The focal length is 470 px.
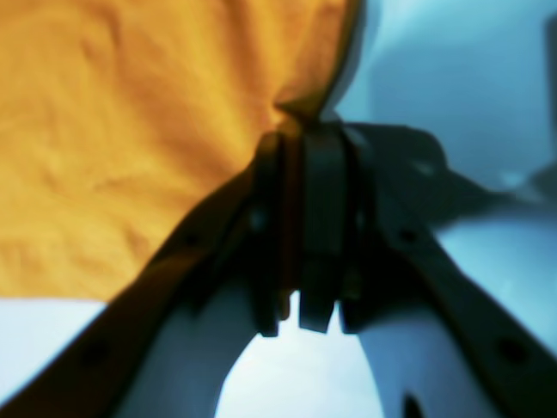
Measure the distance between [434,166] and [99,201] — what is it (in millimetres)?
121

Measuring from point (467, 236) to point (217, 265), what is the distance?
7.6 cm

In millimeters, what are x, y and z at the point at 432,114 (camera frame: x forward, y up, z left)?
(115, 24, -39)

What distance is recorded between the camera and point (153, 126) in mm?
153

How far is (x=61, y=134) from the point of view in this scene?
17.0 cm

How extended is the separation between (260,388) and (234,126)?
4.00 inches

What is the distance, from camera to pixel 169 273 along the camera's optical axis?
76 millimetres

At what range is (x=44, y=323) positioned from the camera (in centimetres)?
22.2

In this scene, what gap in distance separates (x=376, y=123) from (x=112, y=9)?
8.8cm

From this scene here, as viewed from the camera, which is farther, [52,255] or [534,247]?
[52,255]

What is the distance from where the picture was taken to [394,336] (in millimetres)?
84

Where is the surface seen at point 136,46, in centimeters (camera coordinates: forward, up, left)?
(14.3, 5.0, 4.3)

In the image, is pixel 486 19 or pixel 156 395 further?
pixel 486 19

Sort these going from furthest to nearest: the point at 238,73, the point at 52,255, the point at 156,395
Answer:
the point at 52,255, the point at 238,73, the point at 156,395

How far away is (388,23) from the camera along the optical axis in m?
0.111

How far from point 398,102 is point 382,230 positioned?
4.9cm

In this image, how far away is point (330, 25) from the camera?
0.381ft

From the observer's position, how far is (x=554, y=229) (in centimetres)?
11.4

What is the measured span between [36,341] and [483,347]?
22.5 centimetres

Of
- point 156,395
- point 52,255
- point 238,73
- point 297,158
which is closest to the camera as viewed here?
point 156,395

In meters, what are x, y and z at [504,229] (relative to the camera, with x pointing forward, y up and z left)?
(0.120, -0.005, -0.059)

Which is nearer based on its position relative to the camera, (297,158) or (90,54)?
(297,158)

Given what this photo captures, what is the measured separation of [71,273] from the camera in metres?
0.200
